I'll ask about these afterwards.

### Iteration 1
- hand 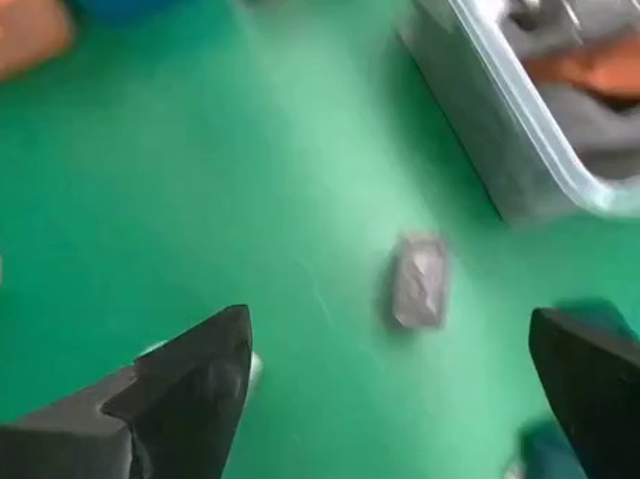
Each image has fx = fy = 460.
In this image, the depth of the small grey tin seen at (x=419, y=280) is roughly 27.5 cm.

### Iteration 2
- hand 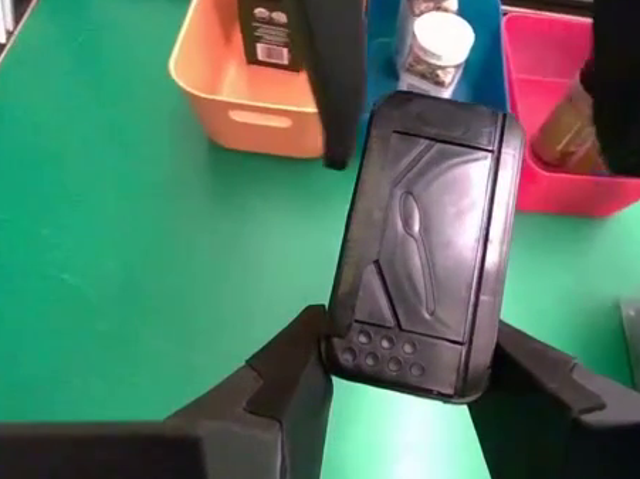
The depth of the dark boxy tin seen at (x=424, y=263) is 8.4 cm.
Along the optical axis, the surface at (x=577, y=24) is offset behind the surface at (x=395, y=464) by 12.4 cm.
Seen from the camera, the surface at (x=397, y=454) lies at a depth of 31.3 cm.
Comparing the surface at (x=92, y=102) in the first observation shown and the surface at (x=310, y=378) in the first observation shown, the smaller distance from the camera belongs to the surface at (x=310, y=378) in the first observation shown.
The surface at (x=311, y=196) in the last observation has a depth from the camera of 40.7 cm.
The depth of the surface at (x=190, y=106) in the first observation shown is 40.1 cm.
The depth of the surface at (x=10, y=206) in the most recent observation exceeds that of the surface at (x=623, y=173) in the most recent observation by 29.7 cm.
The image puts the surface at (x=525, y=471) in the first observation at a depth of 31.8 cm.
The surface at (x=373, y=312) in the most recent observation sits 8.3 cm from the camera.
